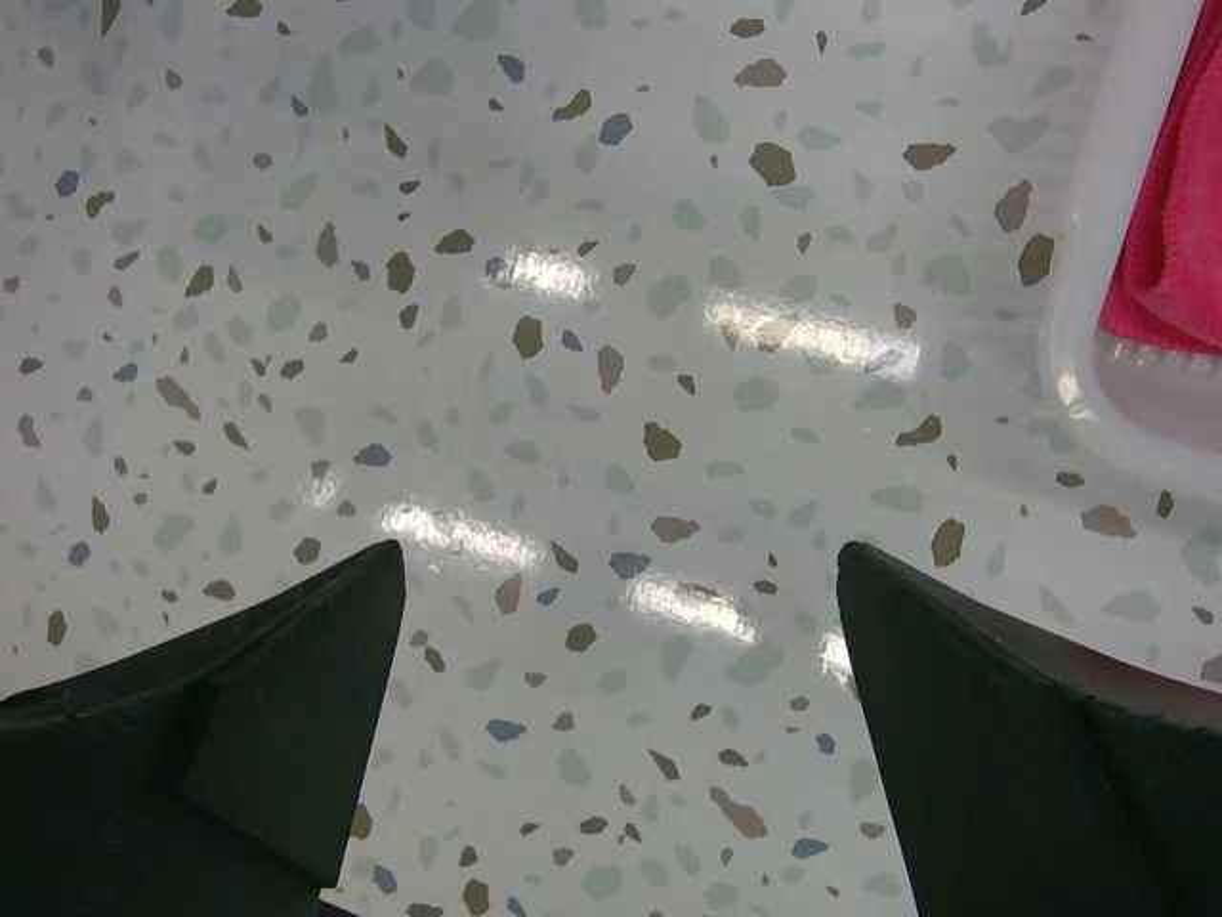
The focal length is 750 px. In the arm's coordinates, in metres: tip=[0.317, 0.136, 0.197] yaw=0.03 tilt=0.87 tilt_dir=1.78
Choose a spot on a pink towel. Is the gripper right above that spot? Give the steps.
Pink towel: pixel (1165, 297)
Spot straight below the gripper: (713, 501)
Offset right in the image ~ 0.159 m
Offset up in the image ~ 0.074 m
Image right, in the arm's axes = (cos(yaw), sin(yaw)) = (cos(0.03), sin(0.03)) = (1.000, 0.030)
Image up, in the arm's axes = (-sin(yaw), cos(yaw)) = (-0.030, 1.000)
Move = offset right * image right + offset up * image up = 0.159 * (1.000, 0.030) + 0.074 * (-0.030, 1.000) = (0.157, 0.079) m
Goal = tip + move = (0.317, 0.136) + (0.157, 0.079) = (0.474, 0.215) m
Distance to move = sqrt(0.157**2 + 0.079**2) = 0.176 m
Lined up (within 0.02 m)? 0.176 >= 0.02, so no
